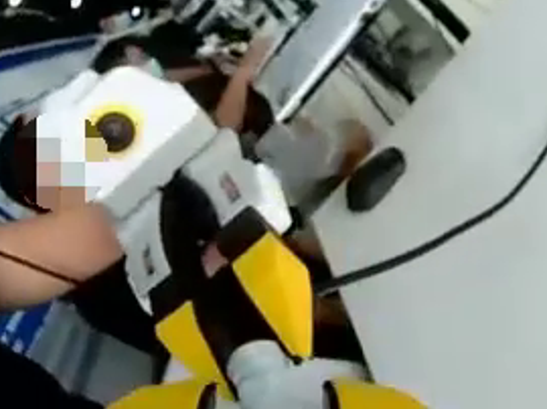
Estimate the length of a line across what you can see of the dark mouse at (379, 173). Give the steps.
Actual span ≈ 9.7 cm
Endpoints: (347, 206), (400, 153)
Span in the image = √((400 − 347)² + (206 − 153)²) = 75 px
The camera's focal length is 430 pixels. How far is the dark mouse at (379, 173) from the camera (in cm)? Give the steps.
Distance from the camera = focal length × actual span ÷ span in the image = 430 × 9.7 ÷ 75 = 55.6 cm
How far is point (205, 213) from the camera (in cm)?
21.3
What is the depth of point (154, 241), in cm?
20.3
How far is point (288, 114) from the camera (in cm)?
60.8
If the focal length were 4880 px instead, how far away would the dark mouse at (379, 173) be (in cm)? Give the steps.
Distance from the camera = focal length × actual span ÷ span in the image = 4880 × 9.7 ÷ 75 = 631.1 cm
